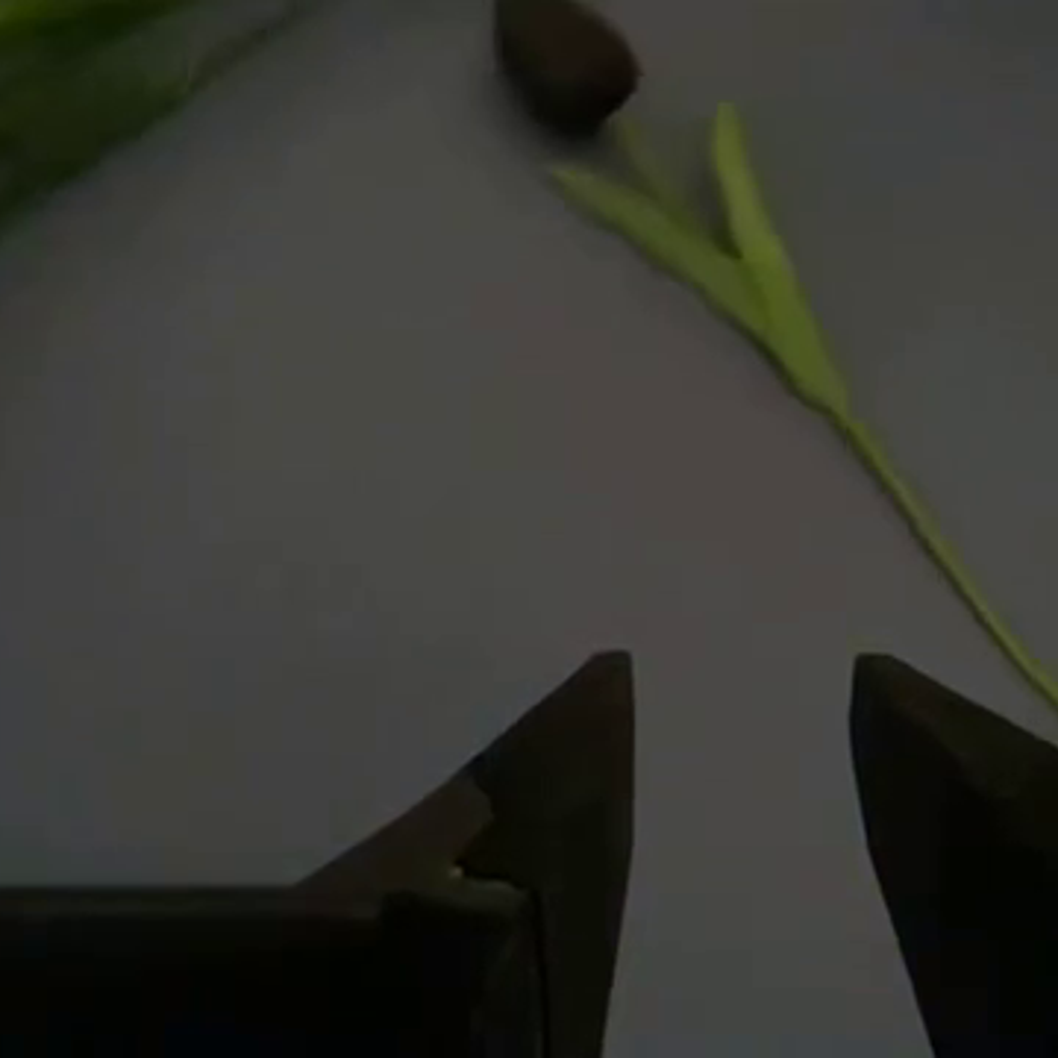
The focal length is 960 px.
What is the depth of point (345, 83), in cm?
28.1
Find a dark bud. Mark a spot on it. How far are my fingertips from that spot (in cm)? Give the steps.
Where the fingertips would meet: at (753, 704), depth ≈ 11.0 cm
Dark bud: at (571, 63), depth ≈ 27.0 cm
Ahead = object depth - fingertip depth = 27.0 - 11.0 = 16.0 cm
Right of the fingertips ≈ -3.7 cm
Down from the fingertips ≈ -15.4 cm
Straight-line distance = √(ahead² + right² + down²) = √(16.0² + (-3.7)² + (-15.4)²) = 22.5 cm
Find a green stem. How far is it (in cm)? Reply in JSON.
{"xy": [1047, 686], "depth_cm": 29.5}
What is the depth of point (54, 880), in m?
0.224
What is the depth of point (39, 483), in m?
0.240
